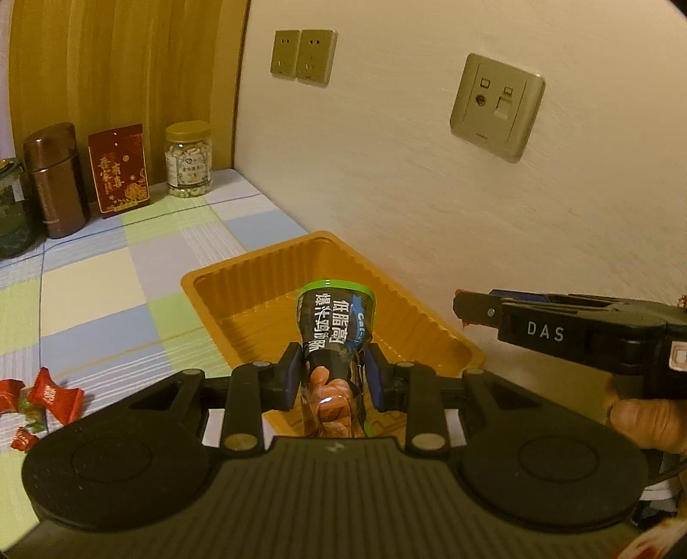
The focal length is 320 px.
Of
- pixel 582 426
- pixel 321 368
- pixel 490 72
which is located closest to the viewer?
pixel 582 426

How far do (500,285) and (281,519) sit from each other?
1.080 ft

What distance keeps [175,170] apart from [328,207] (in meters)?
0.31

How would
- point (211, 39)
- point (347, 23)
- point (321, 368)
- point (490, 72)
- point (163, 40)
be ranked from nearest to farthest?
point (321, 368) → point (490, 72) → point (347, 23) → point (163, 40) → point (211, 39)

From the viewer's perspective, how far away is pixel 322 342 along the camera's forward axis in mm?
148

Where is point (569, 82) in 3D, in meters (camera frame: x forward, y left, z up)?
(0.186, -0.205, 0.166)

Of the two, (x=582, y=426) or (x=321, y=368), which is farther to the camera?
(x=321, y=368)

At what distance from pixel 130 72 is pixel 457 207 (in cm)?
61.6

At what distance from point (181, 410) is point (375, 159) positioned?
381 millimetres

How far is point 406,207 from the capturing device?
14.99 inches

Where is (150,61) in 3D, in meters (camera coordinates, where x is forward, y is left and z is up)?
(0.443, 0.353, 0.405)

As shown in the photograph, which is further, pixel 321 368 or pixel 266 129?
pixel 266 129

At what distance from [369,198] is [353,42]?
0.22 meters

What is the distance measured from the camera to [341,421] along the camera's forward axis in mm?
119

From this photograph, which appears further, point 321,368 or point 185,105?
point 185,105

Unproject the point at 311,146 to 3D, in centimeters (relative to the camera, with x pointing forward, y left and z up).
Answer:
(48.4, 3.6, 20.0)

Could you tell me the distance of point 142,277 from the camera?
1.312 feet

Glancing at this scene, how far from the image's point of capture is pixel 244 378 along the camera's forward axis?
93 millimetres

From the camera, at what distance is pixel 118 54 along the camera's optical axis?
38.9 centimetres

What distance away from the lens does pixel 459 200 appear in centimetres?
32.1

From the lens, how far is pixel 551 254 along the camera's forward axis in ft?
0.84

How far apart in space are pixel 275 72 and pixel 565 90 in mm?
473

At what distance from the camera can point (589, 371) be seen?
9.57 inches
